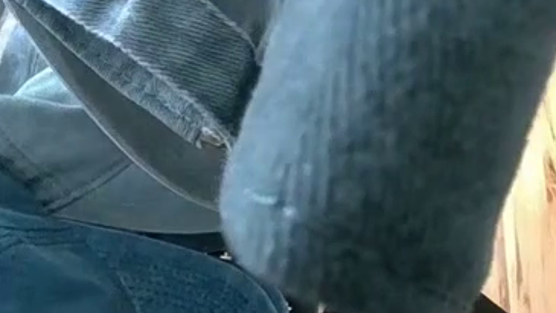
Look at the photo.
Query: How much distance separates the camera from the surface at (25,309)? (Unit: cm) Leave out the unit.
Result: 23.3
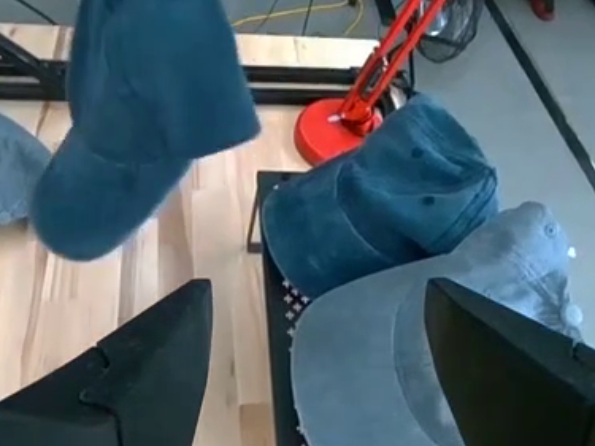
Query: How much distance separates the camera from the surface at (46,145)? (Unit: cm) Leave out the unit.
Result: 71.8
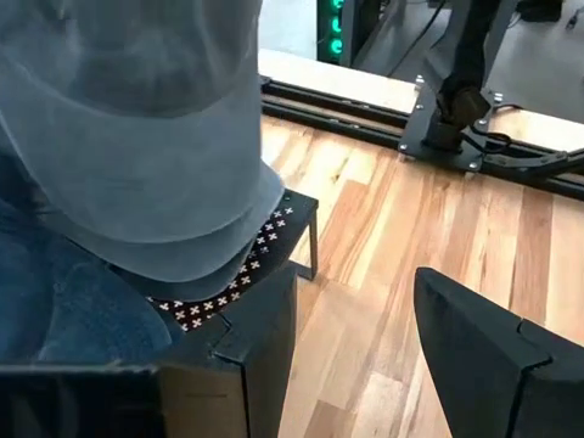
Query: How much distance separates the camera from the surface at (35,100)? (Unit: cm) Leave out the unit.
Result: 21.5
